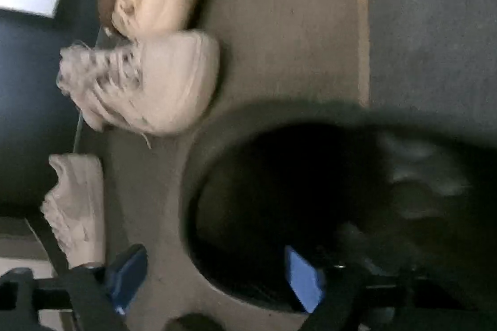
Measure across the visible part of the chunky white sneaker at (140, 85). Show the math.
True size ~ 11.1 cm
Opposite edges: (135, 43), (146, 134)
Apparent size = sqrt((146 - 135)**2 + (134 - 43)**2) = 92 px
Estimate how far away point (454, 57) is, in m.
0.140
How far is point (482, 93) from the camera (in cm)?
12.6
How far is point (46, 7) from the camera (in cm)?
70.4
